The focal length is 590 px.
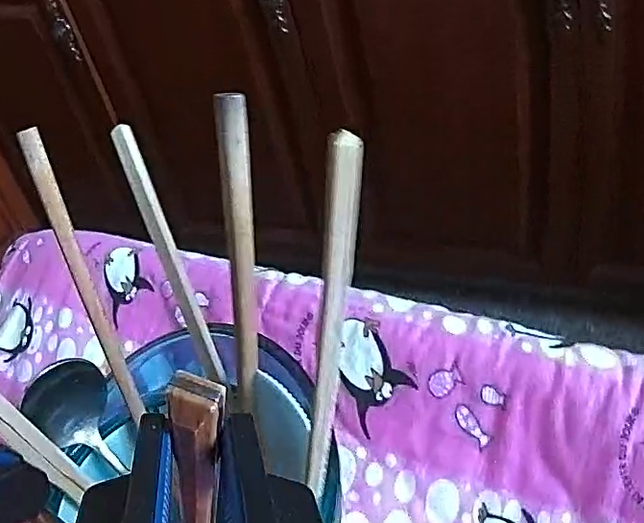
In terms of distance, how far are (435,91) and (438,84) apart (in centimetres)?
1.3

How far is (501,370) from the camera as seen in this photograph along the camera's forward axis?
0.964 ft

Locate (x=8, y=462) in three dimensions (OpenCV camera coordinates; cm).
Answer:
(-9.0, 6.0, 14.8)

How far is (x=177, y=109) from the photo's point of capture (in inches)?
38.48

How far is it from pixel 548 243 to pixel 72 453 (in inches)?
33.84

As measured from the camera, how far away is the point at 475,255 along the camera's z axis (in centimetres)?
99.3

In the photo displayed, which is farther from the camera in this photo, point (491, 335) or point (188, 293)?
point (491, 335)

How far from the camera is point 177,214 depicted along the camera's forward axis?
3.830 ft

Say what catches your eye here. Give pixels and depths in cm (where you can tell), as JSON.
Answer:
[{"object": "cup", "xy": [329, 500]}, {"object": "dark brown chopstick", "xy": [198, 466], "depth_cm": 11.4}]

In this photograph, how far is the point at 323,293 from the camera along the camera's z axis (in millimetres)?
145

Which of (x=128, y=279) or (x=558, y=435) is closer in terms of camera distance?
(x=558, y=435)

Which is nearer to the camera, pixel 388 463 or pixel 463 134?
pixel 388 463

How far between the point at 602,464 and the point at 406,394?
113 millimetres

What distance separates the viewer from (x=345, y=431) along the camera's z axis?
32.4 cm

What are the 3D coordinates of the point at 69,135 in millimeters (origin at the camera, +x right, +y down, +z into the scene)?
(-498, -260, 1095)

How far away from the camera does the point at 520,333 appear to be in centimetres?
30.5

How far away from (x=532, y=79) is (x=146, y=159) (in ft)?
2.328

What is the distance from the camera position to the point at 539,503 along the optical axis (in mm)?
273
